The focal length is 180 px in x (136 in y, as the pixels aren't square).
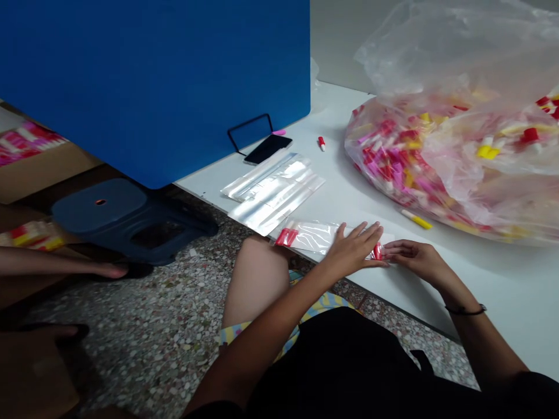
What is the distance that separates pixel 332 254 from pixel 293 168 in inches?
11.32

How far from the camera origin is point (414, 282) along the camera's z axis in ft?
0.969

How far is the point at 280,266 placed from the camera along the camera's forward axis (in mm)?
399

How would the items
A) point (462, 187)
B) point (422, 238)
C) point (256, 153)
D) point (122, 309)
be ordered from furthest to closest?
point (122, 309), point (256, 153), point (422, 238), point (462, 187)

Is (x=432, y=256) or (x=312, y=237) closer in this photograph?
(x=432, y=256)

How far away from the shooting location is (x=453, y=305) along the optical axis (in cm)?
21.7

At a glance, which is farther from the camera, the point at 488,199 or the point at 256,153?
the point at 256,153

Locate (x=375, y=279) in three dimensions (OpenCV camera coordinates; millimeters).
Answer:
(177, 175, 313)

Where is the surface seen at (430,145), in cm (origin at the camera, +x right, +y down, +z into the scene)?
(27.3, -15.5, 28.4)

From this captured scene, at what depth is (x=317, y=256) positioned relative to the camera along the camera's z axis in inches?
13.77

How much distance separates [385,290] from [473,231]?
0.753ft

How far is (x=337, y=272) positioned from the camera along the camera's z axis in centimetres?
28.8

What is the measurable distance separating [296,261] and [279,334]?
21.5cm

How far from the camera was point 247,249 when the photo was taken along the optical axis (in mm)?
417

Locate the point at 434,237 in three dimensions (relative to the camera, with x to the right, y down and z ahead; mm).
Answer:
(329, 80, 332)

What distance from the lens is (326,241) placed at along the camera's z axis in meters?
0.368

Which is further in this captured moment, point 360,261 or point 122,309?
point 122,309

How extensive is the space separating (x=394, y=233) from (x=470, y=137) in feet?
0.976

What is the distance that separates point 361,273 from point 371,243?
3.11 inches

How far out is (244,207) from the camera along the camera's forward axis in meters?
0.406

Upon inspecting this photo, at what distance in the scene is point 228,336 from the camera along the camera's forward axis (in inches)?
12.72

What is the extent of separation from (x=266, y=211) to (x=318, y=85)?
2.195 ft

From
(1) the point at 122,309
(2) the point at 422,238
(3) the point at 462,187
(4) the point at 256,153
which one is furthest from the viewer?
(1) the point at 122,309
